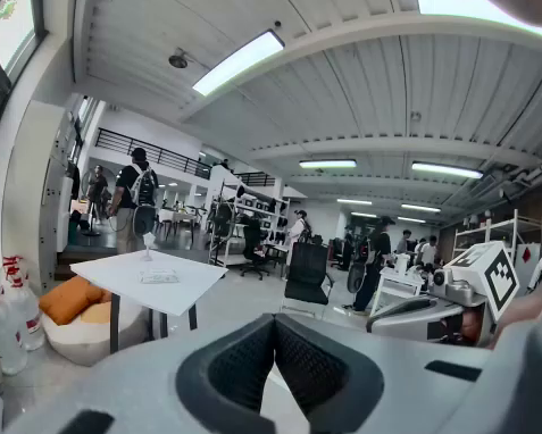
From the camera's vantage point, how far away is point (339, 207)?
5.185 meters

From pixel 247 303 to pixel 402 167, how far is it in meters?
4.202

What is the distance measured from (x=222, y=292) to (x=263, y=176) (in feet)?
13.632

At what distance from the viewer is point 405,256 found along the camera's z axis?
202.9 centimetres

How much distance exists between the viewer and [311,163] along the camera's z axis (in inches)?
135.87

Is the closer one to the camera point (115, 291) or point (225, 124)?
point (115, 291)

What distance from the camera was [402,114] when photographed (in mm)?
1836

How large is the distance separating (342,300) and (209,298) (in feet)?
7.638

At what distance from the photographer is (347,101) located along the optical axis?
1994 millimetres

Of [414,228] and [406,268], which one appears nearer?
[406,268]

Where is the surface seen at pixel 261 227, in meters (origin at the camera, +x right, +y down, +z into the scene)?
(-0.238, 0.279, 4.443)

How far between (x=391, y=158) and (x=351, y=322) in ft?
10.540

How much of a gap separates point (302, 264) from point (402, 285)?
1.556 meters

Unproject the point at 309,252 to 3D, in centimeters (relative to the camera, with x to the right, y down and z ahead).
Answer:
(51.7, 47.6, 222.5)

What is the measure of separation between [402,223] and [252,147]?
5.221m

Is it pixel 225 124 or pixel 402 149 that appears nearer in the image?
pixel 402 149

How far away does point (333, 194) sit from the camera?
5.182 metres

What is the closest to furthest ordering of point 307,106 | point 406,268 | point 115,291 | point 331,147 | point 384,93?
point 115,291 < point 384,93 < point 406,268 < point 307,106 < point 331,147

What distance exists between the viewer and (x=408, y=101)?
62.39 inches

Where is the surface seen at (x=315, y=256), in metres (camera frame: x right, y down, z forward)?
(0.591, 0.519, 2.204)

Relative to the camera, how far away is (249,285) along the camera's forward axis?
9.589ft

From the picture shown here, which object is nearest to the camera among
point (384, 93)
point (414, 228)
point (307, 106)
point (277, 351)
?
point (277, 351)

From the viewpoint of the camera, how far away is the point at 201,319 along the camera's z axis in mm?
1616
